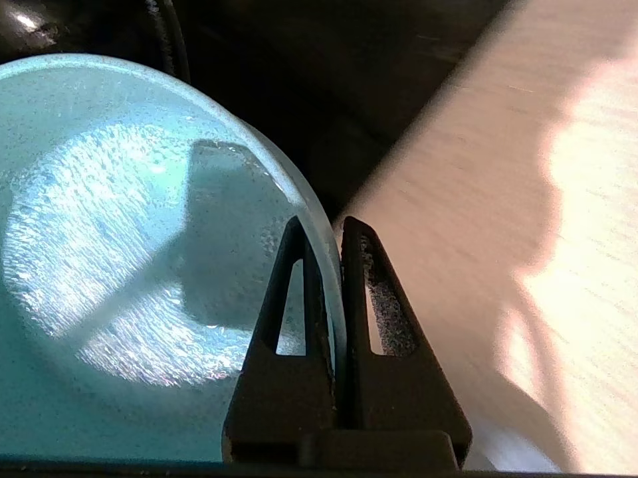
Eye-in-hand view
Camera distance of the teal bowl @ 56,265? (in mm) Roughly 174 millimetres from the viewpoint.
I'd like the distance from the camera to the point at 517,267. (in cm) It's 18.5 centimetres away.
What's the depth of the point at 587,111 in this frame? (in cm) Its depth is about 17.7 centimetres.
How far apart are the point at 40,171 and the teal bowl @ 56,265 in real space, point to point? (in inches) I get 1.6 inches.
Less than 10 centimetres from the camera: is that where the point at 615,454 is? no
